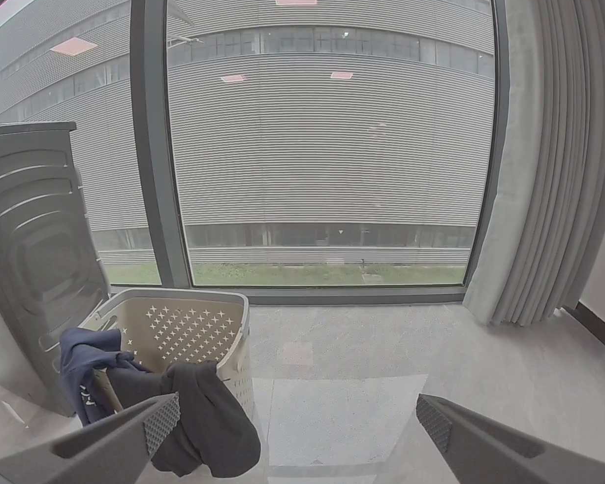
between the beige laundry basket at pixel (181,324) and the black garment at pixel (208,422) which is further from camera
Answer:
The beige laundry basket.
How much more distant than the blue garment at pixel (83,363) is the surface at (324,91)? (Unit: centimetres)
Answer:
Approx. 61.4 centimeters.
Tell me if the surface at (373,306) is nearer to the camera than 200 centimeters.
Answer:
Yes.
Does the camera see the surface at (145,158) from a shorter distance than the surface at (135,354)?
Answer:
No.
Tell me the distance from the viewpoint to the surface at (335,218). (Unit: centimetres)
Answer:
Approx. 113.0 centimeters.
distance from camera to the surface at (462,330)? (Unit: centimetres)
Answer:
Approx. 96.9 centimeters.
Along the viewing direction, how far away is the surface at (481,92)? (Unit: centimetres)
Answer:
Approx. 93.5 centimeters.
